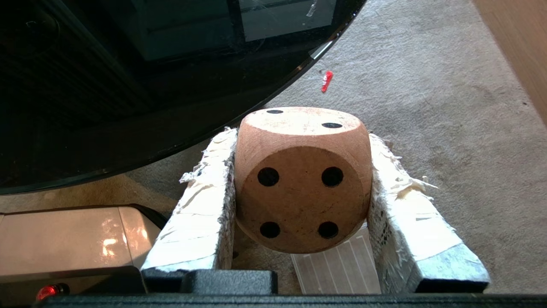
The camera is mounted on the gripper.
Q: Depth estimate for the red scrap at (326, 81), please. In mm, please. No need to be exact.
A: Maybe 774mm.
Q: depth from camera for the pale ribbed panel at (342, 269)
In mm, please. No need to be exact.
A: I'd say 634mm.
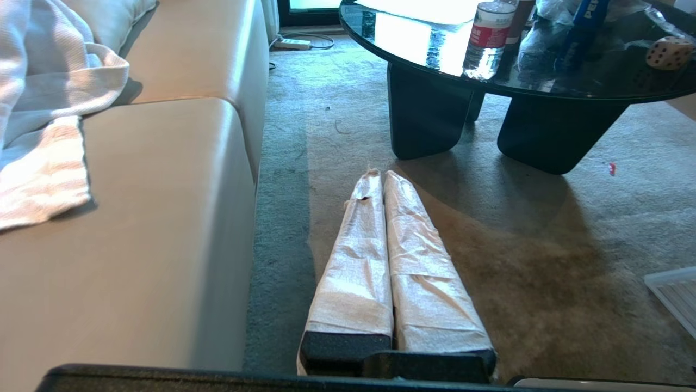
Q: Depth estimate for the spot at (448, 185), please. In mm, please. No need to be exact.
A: Maybe 1110mm.
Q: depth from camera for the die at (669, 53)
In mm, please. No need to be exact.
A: I'd say 686mm.
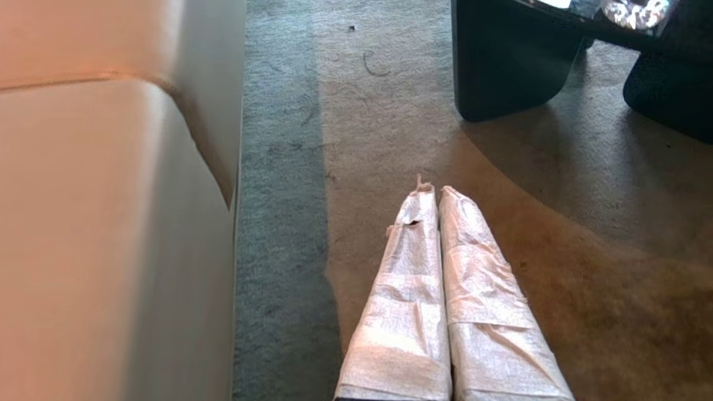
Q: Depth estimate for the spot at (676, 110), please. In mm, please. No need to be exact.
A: Maybe 916mm.
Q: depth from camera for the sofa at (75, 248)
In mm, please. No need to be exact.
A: I'd say 346mm.
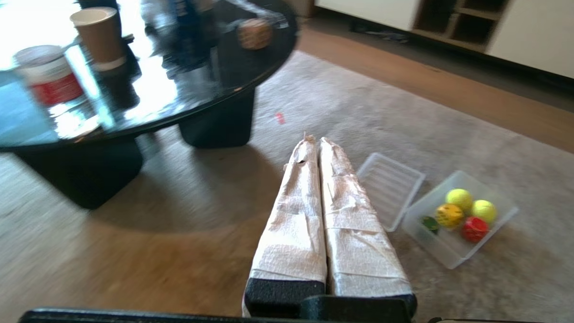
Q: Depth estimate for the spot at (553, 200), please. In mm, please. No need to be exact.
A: Maybe 960mm.
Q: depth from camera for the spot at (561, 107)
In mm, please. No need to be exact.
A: I'd say 1338mm.
